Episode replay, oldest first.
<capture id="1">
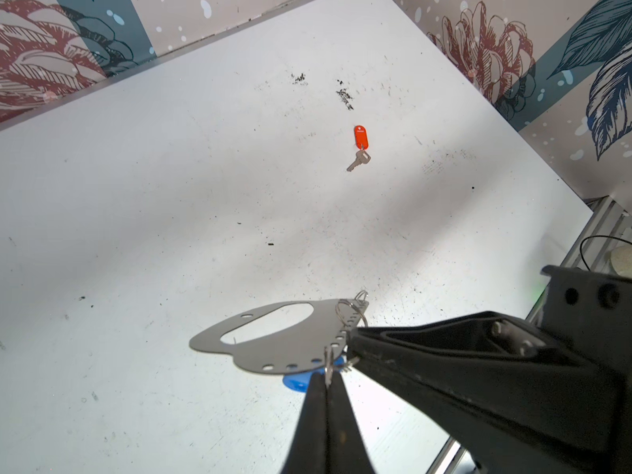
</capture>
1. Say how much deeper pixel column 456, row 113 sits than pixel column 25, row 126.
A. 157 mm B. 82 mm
A
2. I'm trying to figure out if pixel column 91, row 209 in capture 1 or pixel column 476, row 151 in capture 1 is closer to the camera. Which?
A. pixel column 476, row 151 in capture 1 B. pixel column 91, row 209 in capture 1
B
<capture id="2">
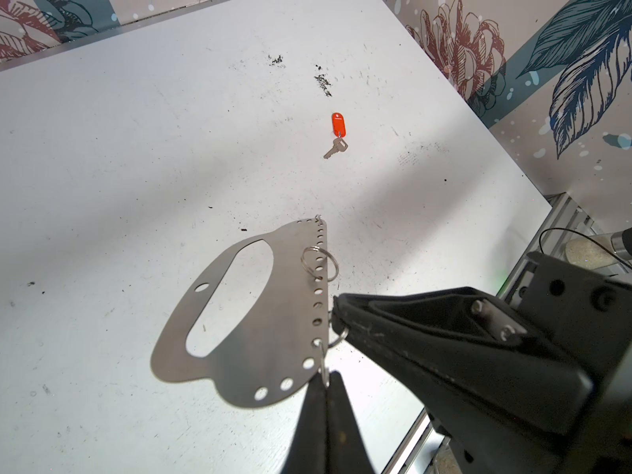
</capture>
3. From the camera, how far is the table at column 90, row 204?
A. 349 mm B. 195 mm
A
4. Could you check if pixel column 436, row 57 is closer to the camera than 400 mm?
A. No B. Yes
A
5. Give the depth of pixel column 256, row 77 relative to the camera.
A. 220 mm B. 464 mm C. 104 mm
B
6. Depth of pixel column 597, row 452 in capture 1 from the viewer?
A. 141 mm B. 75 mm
B
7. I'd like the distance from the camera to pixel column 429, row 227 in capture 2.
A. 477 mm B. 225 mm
A
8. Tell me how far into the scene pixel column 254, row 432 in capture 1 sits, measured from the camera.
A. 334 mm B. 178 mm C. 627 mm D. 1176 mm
A
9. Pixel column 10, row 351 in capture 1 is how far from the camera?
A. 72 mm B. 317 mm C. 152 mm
B
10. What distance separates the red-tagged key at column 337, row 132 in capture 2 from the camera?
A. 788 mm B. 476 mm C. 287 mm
B
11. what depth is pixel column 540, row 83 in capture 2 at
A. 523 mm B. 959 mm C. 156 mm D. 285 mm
A
